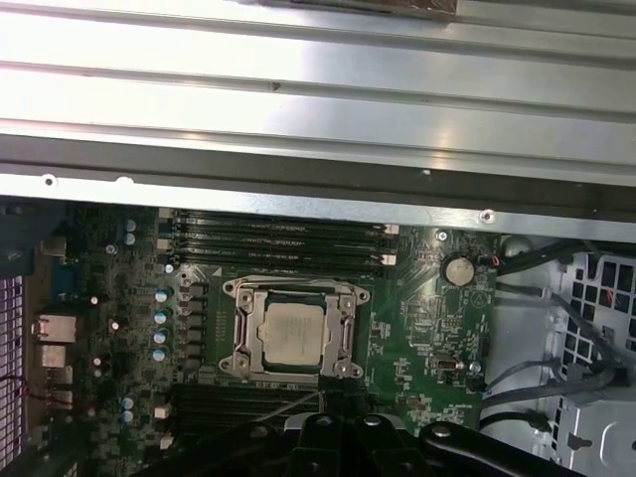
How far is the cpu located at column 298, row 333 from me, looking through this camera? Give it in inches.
approximately 10.9 in
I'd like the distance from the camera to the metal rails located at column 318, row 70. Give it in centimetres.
approximately 29.3 cm
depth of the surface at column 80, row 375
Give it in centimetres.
approximately 27.2 cm
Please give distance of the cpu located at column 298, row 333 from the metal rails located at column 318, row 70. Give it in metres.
approximately 0.194 m
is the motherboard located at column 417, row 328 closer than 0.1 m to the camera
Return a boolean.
false
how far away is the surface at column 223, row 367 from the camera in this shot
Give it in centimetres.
approximately 28.3 cm
